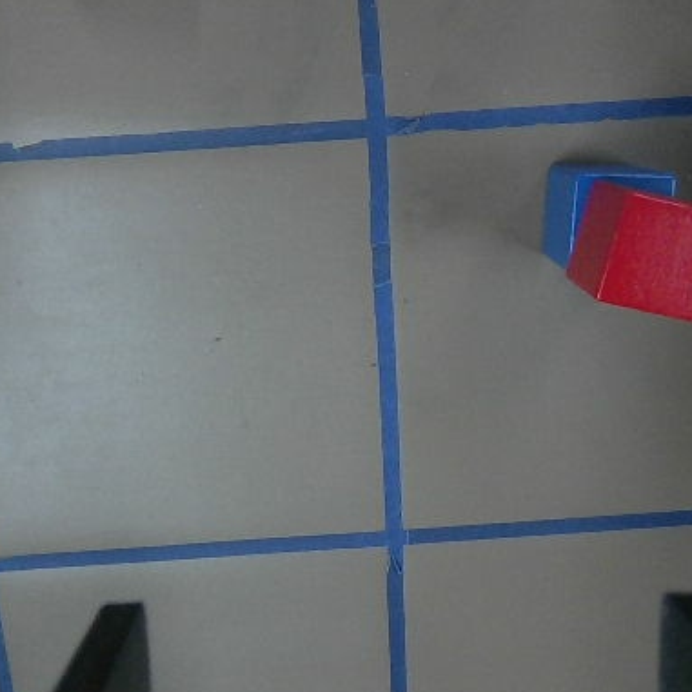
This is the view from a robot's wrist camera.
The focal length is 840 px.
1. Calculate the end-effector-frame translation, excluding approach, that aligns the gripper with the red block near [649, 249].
Just 12.2 cm right and 6.2 cm up.
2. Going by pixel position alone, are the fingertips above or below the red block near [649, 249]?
In the photo, the fingertips are below the red block near [649, 249].
